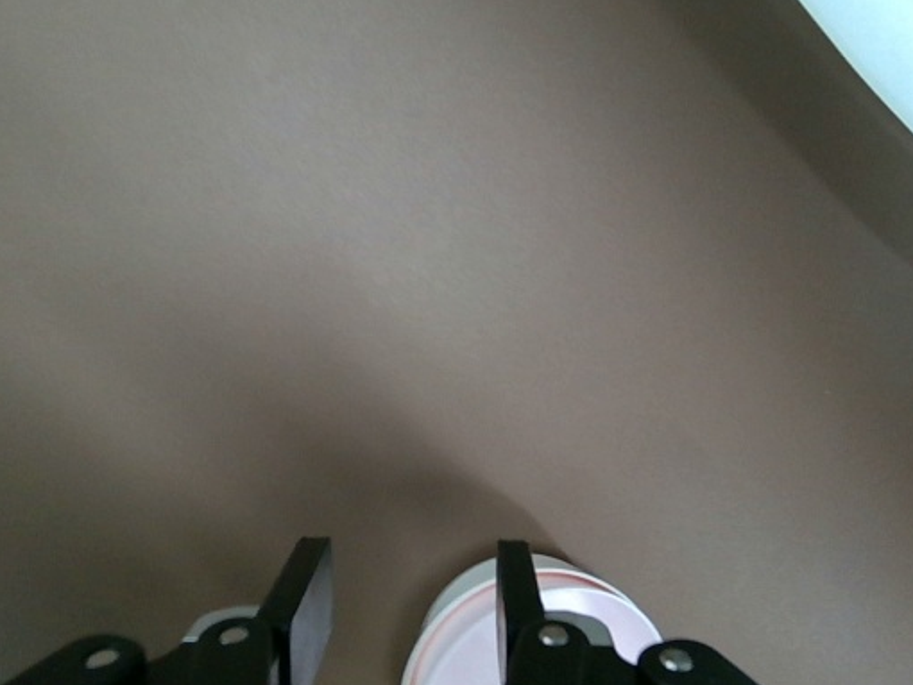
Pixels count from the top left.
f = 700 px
Q1. Advance the TCP 6 cm along its approach direction: would it remain short of the pink bowl seen at (460,664)? True or false?
A1. true

Q2. How should the TCP move, along its own three axes, to reach the white bowl seen at (446,626)? Give it in cm. Round it. Positive means right and up and forward.
A2. [1, -9, 14]

Q3. hmm, the pink bowl seen at (460,664)... left of my hand or right?
A3. right

